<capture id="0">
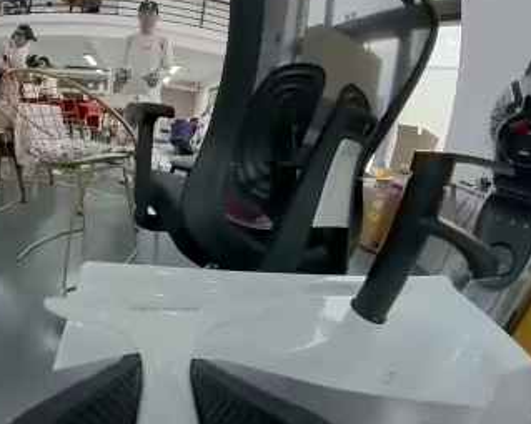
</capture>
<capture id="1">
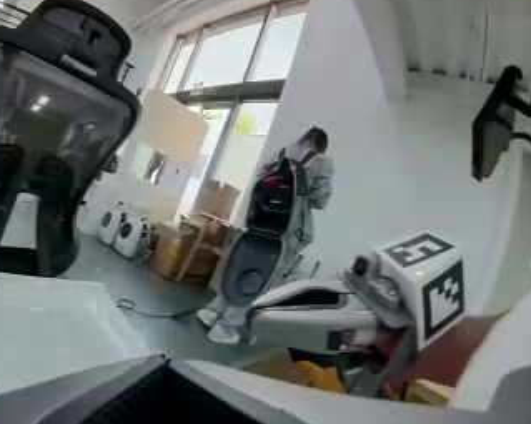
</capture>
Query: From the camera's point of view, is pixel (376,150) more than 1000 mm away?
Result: yes
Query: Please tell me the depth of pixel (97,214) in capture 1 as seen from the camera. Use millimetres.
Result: About 2368 mm from the camera.
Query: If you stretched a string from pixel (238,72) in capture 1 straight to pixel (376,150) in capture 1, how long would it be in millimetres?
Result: Just about 2742 mm.
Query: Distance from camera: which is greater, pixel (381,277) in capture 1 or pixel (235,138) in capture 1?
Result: Pixel (235,138) in capture 1 is more distant.
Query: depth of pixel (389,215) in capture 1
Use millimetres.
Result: It's 2148 mm away.
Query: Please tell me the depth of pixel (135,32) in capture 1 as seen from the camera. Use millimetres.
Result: Roughly 5048 mm.
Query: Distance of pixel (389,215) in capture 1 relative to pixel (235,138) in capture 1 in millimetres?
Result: It comes to 2377 mm.
